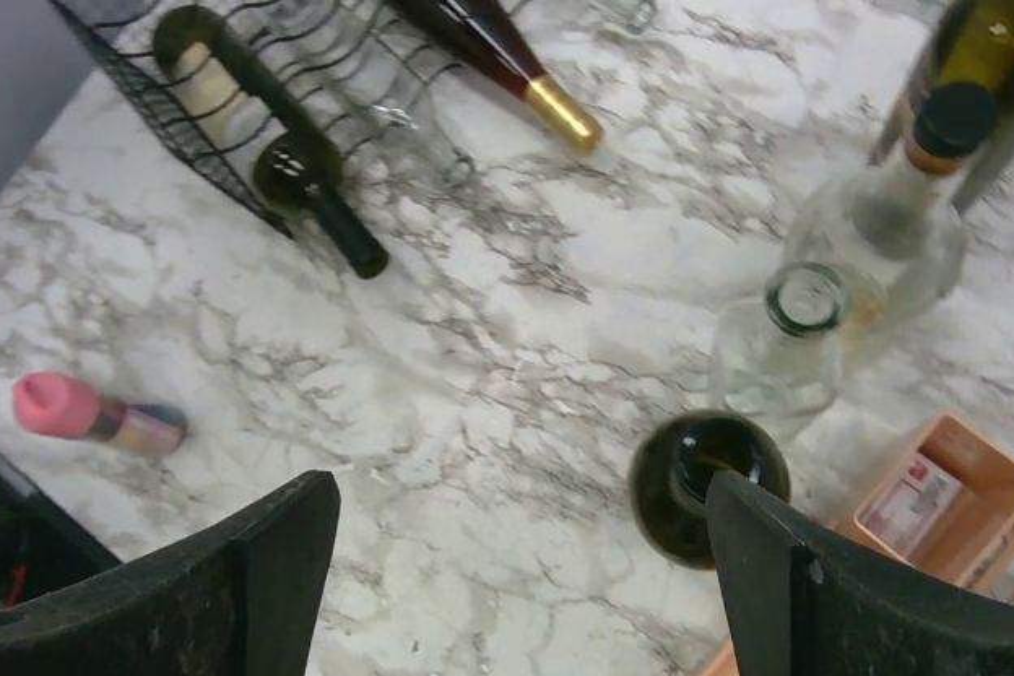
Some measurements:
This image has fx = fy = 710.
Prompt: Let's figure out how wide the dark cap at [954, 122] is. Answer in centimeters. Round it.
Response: approx. 3 cm

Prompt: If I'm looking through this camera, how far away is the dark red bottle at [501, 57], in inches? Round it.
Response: approx. 21 in

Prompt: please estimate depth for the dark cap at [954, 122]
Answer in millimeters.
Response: approx. 262 mm

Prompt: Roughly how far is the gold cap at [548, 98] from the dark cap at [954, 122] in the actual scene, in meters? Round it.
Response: approx. 0.33 m

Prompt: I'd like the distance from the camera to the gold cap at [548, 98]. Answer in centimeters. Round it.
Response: approx. 53 cm

